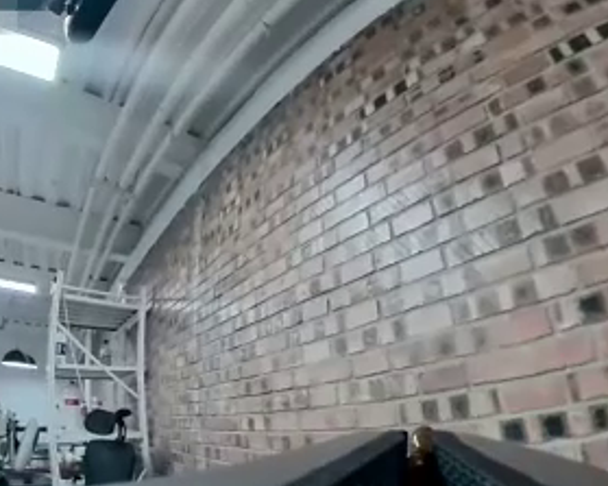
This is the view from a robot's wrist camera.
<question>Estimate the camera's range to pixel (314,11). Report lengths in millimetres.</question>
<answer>About 1483 mm from the camera.</answer>
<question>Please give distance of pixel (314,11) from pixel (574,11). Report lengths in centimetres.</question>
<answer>I'd say 125.9 cm.</answer>
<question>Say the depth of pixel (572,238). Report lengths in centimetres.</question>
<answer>It's about 43.2 cm away.</answer>
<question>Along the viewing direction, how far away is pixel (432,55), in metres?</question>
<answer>0.814 m from the camera.</answer>
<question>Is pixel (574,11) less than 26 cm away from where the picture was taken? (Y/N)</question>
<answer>N</answer>
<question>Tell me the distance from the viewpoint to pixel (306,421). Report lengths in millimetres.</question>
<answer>Looks like 861 mm.</answer>
